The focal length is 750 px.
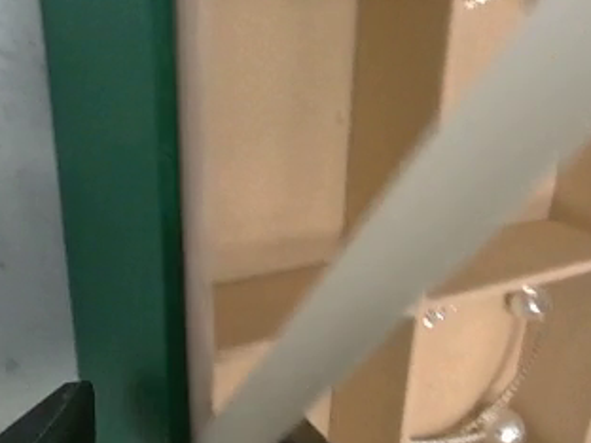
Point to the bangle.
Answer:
[506,426]

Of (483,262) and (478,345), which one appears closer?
(483,262)

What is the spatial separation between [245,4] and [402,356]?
0.295 ft

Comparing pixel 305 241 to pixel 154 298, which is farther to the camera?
pixel 305 241

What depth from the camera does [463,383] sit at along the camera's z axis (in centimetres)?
25.0

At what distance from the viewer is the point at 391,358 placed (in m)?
0.190

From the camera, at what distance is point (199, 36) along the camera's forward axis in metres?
0.101

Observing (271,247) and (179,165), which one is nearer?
(179,165)

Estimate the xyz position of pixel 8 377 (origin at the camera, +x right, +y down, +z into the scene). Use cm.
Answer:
(-6.6, 3.6, 16.2)

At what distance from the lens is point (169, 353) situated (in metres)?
0.117

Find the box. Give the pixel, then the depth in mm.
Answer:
[118,142], 120 mm

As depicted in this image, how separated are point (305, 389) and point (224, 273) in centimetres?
8.1

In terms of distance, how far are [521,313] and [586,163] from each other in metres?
0.050

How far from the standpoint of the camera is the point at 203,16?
3.96 inches

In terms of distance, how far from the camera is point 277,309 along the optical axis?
0.559 ft

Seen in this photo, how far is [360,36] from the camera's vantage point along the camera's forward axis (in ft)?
0.596

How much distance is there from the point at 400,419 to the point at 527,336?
3.41 inches

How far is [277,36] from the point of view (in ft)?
0.559

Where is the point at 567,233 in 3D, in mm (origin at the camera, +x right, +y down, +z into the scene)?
(78, 4, 229)
